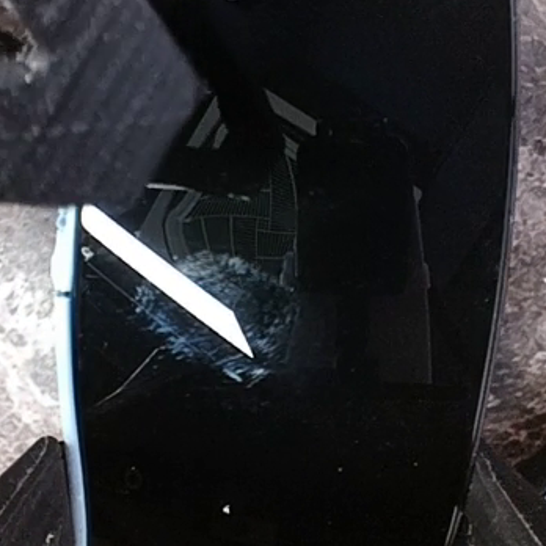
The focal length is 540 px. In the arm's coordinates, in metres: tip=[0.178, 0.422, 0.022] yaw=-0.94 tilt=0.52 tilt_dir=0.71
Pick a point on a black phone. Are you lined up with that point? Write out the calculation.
Black phone: at (289, 309)
Spot straight below the gripper: (257, 470)
Offset right in the picture ≈ 0.006 m
Offset up in the picture ≈ 0.034 m
Picture right, in the arm's axes = (cos(yaw), sin(yaw)) = (cos(-0.94), sin(-0.94)) = (0.590, -0.808)
Picture up, in the arm's axes = (-sin(yaw), cos(yaw)) = (0.808, 0.590)
Move = offset right × picture right + offset up × picture up = 0.006 × (0.590, -0.808) + 0.034 × (0.808, 0.590) = (0.031, 0.015) m
Goal = tip + move = (0.178, 0.422) + (0.031, 0.015) = (0.209, 0.437) m
Distance to move = √(0.031² + 0.015²) = 0.034 m
Lined up (within 0.02 m)? 0.034 ≥ 0.02, so no
